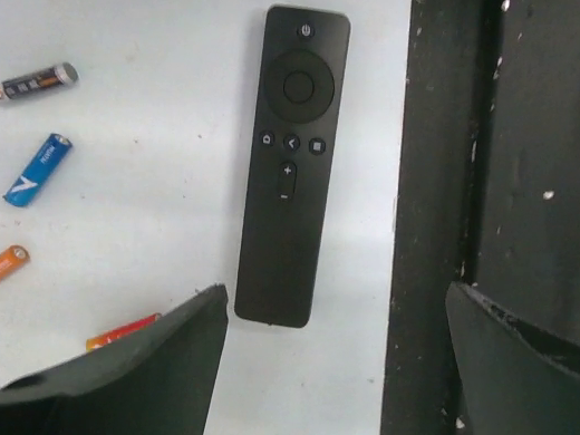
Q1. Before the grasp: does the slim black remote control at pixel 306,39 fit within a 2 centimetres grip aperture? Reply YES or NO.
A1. NO.

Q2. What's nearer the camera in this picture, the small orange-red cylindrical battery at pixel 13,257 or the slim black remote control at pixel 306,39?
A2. The slim black remote control.

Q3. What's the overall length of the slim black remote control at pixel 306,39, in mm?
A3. Roughly 149 millimetres.

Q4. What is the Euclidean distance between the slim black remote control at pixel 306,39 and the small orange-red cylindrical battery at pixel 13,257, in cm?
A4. Roughly 18.7 centimetres.

